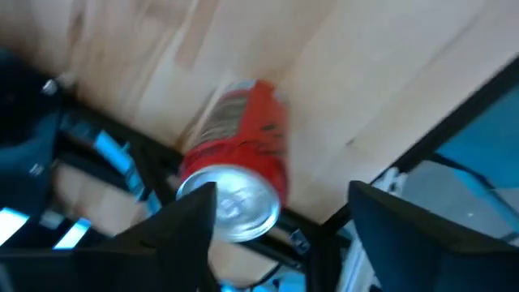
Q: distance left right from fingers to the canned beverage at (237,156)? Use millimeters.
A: Left by 22 mm
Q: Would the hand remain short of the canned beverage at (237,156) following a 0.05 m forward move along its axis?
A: Nope
